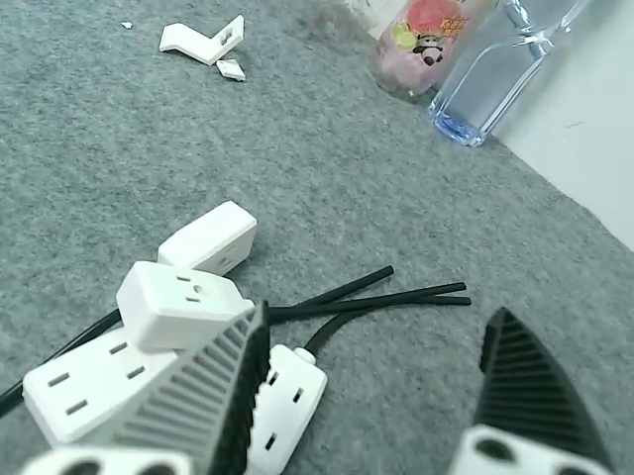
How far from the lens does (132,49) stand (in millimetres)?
262

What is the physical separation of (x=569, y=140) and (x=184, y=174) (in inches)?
10.99

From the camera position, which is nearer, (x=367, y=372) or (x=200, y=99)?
(x=367, y=372)

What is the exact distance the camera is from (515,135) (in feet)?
1.160

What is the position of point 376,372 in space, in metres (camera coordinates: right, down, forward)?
(0.027, 0.059, 0.197)

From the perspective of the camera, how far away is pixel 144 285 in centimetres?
14.6

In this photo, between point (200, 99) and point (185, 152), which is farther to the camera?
point (200, 99)

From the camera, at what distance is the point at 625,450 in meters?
0.221

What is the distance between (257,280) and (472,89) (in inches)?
8.92

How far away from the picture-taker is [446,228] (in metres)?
0.272

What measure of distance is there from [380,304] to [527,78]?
20.6 cm

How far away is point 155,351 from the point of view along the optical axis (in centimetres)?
15.1

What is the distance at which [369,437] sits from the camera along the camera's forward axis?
0.179 meters

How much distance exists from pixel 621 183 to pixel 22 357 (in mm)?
371

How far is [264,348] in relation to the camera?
0.370ft

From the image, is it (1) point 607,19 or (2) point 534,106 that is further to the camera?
(2) point 534,106

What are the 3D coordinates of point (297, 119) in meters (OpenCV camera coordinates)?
(-0.011, -0.076, 0.282)
